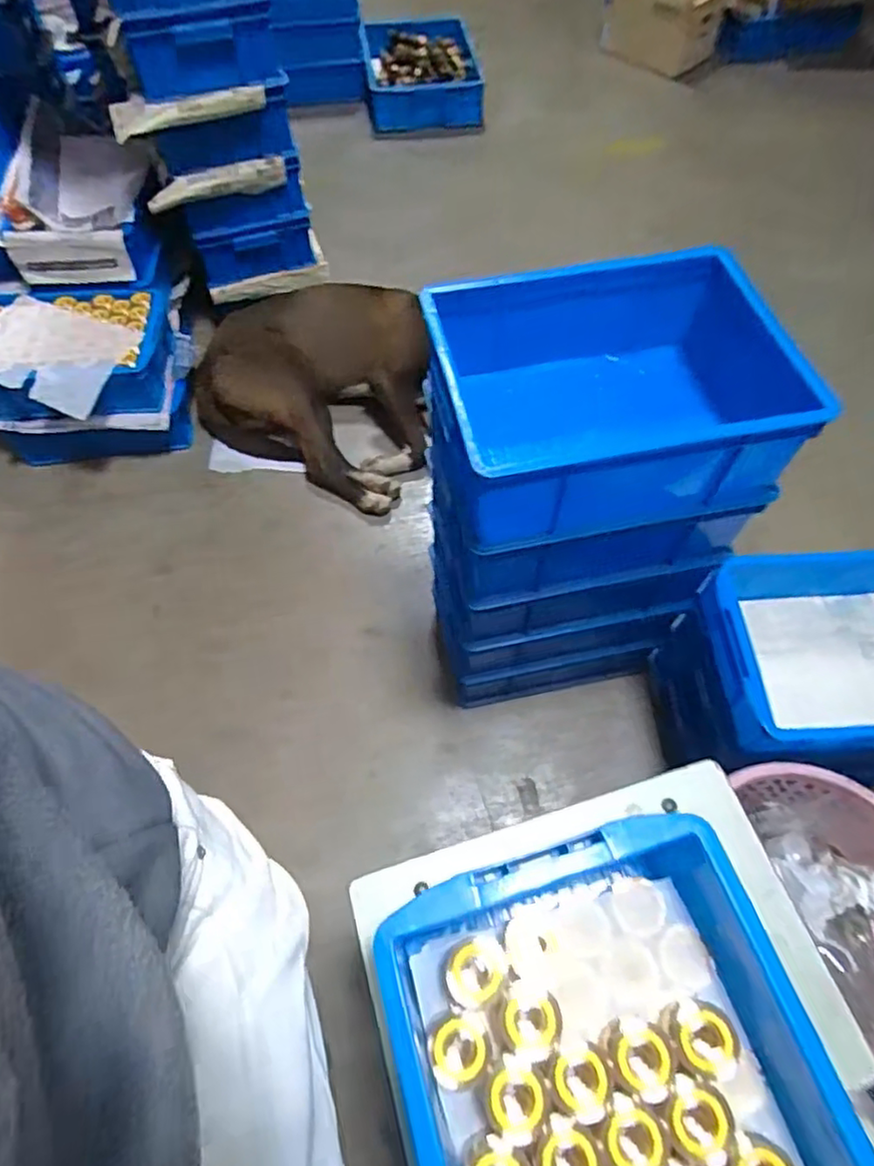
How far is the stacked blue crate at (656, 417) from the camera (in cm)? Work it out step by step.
Edges: (434, 427), (813, 366)
True size ~ 40.1 cm
Size in the image = sqrt((813 - 434)**2 + (427 - 366)**2) = 384 px
Focal length ~ 630 px
Depth = focal length * true size / size in the image = 630 * 40.1 / 384 = 65.8 cm
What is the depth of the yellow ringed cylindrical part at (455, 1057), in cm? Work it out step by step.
Edges: (455, 1014), (455, 1091)
True size ~ 5.0 cm
Size in the image = 1091 - 1014 = 77 px
Depth = focal length * true size / size in the image = 630 * 5.0 / 77 = 40.9 cm
